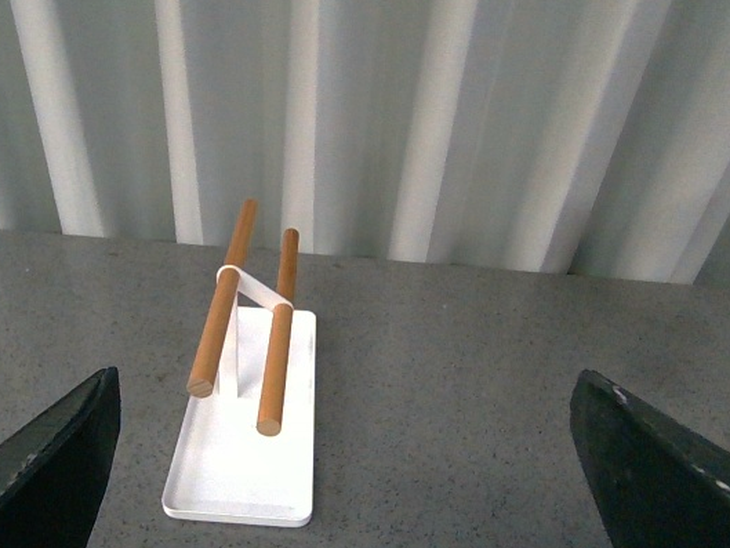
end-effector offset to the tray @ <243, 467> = 45 millimetres to the left, 271 millimetres down and 217 millimetres forward
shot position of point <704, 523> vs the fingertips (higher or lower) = lower
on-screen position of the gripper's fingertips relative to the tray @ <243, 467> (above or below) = above
